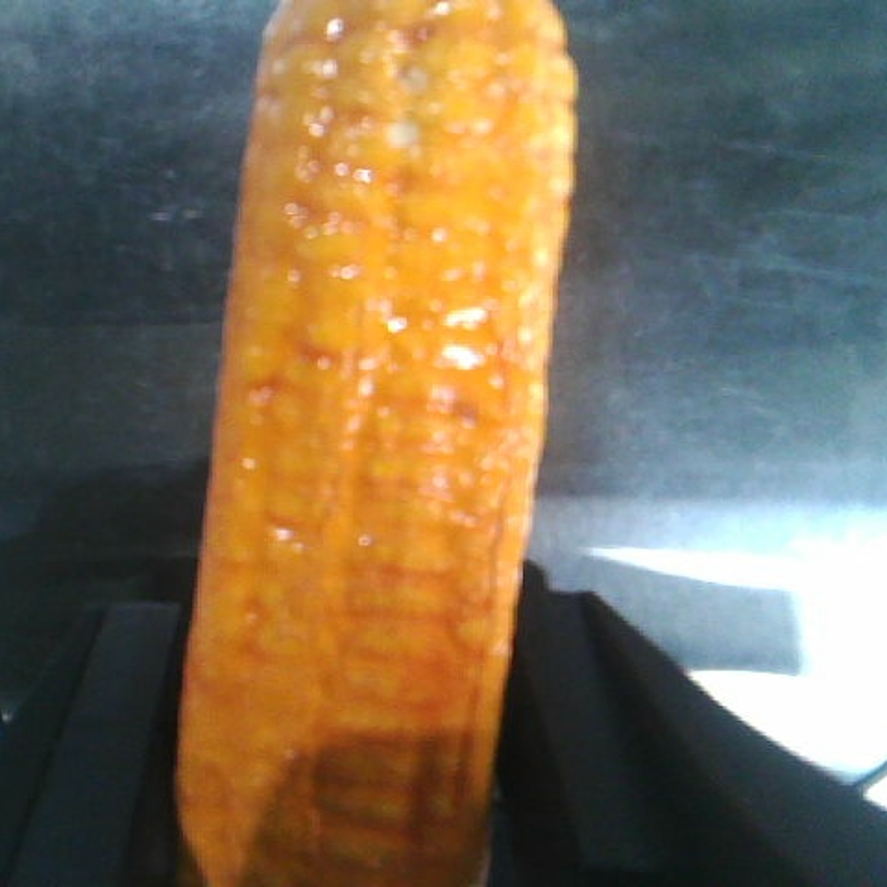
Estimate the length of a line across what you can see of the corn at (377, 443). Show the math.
Physical span ≈ 3.3 cm
Opposite edges: (216, 424), (537, 462)
Apparent span = √((537 − 216)² + (462 − 424)²) = 323 px
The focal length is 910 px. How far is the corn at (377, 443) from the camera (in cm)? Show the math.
Depth = focal length × physical span / apparent span = 910 × 3.3 / 323 = 9.3 cm
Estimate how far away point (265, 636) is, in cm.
8.8
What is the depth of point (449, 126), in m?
0.09
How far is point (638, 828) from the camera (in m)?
0.08
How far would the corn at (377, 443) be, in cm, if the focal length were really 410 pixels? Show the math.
Depth = focal length × physical span / apparent span = 410 × 3.3 / 323 = 4.2 cm
